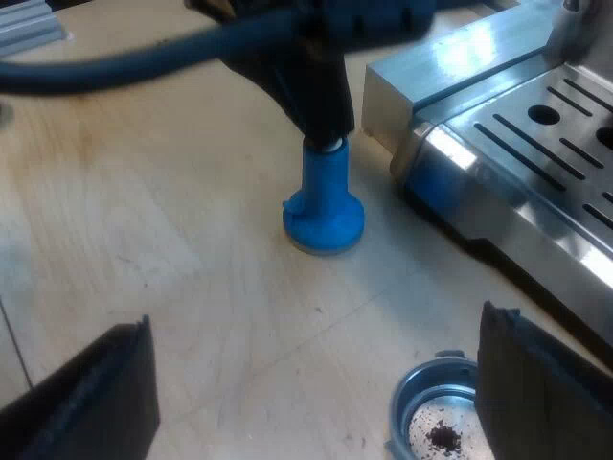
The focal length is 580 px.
Range to the metal holder at (x=433, y=414)? (Unit: mm) Number only.

275

Which of the spot at (x=346, y=199) and the spot at (x=228, y=387) is at the front, depth-wise?

spot at (x=228, y=387)

What's the range from the camera to the spot at (x=429, y=301)? (Unit: mm) Number only.

336

